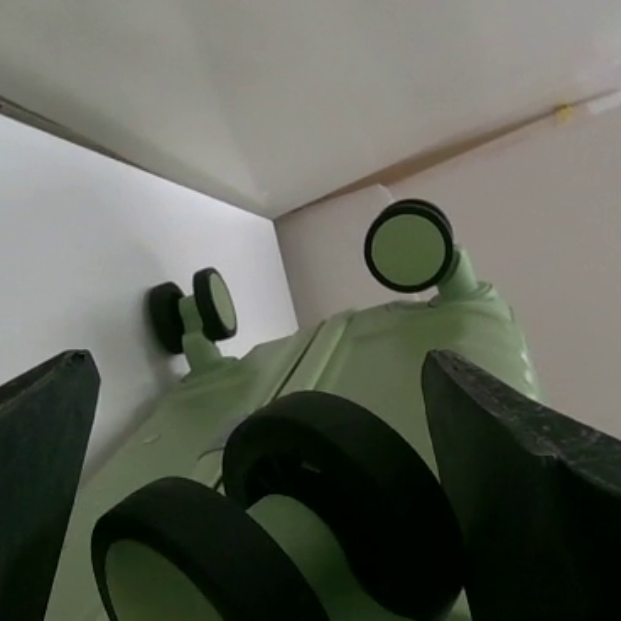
[request] On which side, left or right, of the fingers is the black-rimmed double wheel at pixel [319, 508]?
[reply] right
